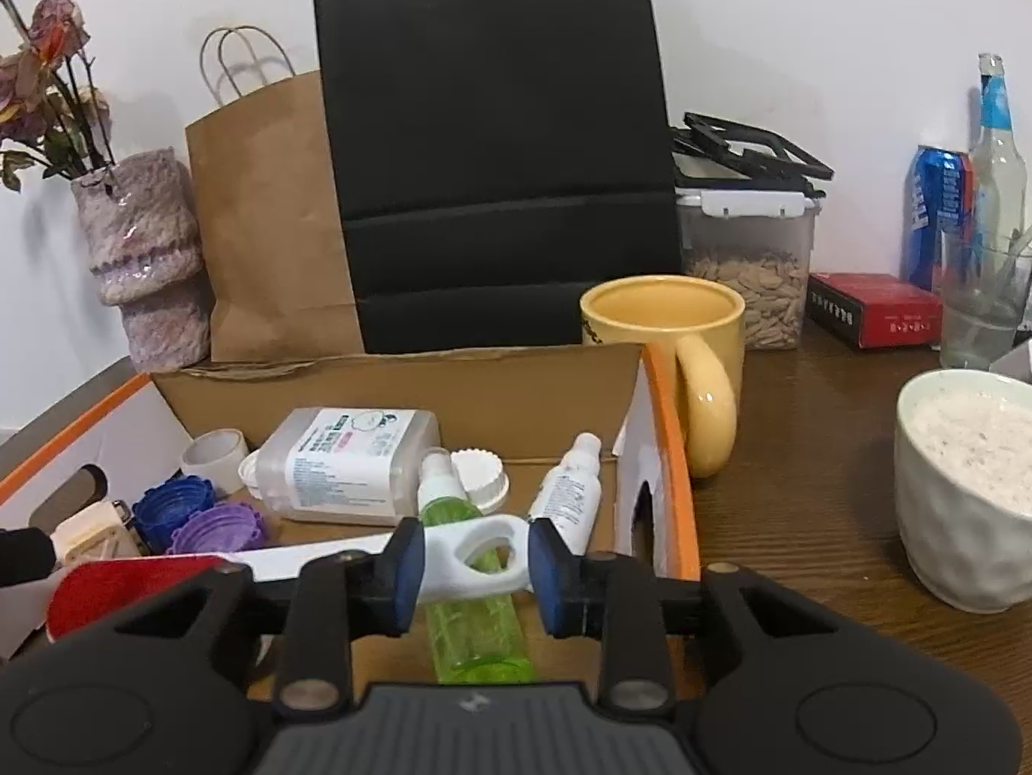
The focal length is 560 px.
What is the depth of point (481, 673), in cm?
15.9
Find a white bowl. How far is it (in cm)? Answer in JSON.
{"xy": [949, 530], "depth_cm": 14.5}
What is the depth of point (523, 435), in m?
0.30
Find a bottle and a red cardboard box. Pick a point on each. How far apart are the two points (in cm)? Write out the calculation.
Bottle: pixel (569, 495), depth ≈ 24.1 cm
Red cardboard box: pixel (865, 309), depth ≈ 35.4 cm
Offset in the image plane ≈ 28.3 cm
Depth offset = 35.4 - 24.1 = 11.3 cm
Distance = √(offset in the image plane² + depth offset²) = √(28.3² + 11.3²) = 30.5 cm
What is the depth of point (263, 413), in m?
0.34
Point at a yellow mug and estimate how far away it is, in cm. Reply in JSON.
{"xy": [694, 340], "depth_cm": 25.8}
